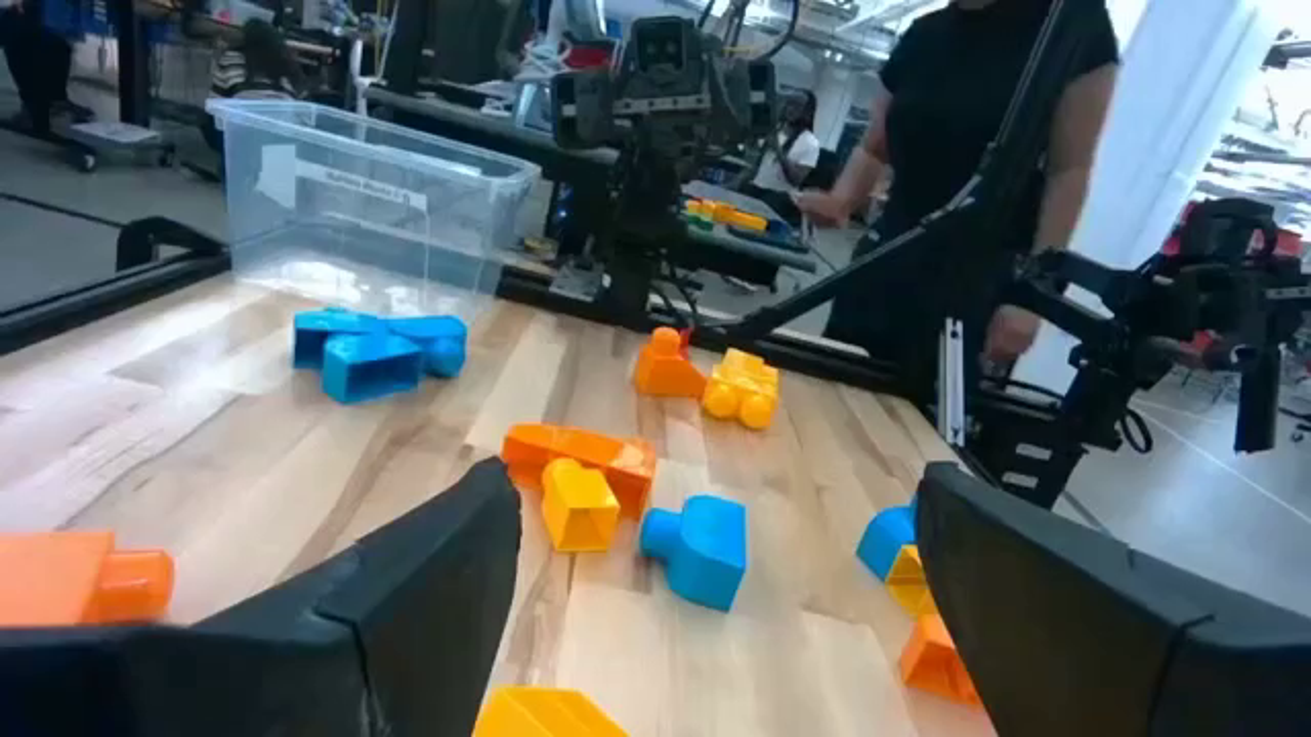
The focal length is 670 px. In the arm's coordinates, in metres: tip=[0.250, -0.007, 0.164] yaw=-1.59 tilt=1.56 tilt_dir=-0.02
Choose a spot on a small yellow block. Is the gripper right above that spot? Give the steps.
Small yellow block: at (580, 504)
Spot straight below the gripper: below the image
Gap right in the image ~ -0.017 m
Gap up in the image ~ 0.217 m
Image right, in the arm's axes = (cos(yaw), sin(yaw)) = (cos(-1.59), sin(-1.59)) = (-0.019, -1.000)
Image up, in the arm's axes = (-sin(yaw), cos(yaw)) = (1.000, -0.019)
Move = gap right * image right + gap up * image up = -0.017 * (-0.019, -1.000) + 0.217 * (1.000, -0.019) = (0.217, 0.013) m
Target = tip + move = (0.250, -0.007) + (0.217, 0.013) = (0.467, 0.006) m
Distance to move = sqrt(0.217**2 + 0.013**2) = 0.217 m
Lined up (within 0.02 m)? 0.217 >= 0.02, so no
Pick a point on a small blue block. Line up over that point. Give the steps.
Small blue block: at (439, 334)
Spot straight below the gripper: below the image
Gap right in the image ~ -0.154 m
Gap up in the image ~ 0.396 m
Image right, in the arm's axes = (cos(yaw), sin(yaw)) = (cos(-1.59), sin(-1.59)) = (-0.019, -1.000)
Image up, in the arm's axes = (-sin(yaw), cos(yaw)) = (1.000, -0.019)
Move = gap right * image right + gap up * image up = -0.154 * (-0.019, -1.000) + 0.396 * (1.000, -0.019) = (0.399, 0.146) m
Target = tip + move = (0.250, -0.007) + (0.399, 0.146) = (0.649, 0.139) m
Distance to move = sqrt(0.399**2 + 0.146**2) = 0.425 m
Lined up to begin with (within 0.02 m)? 0.425 >= 0.02, so no
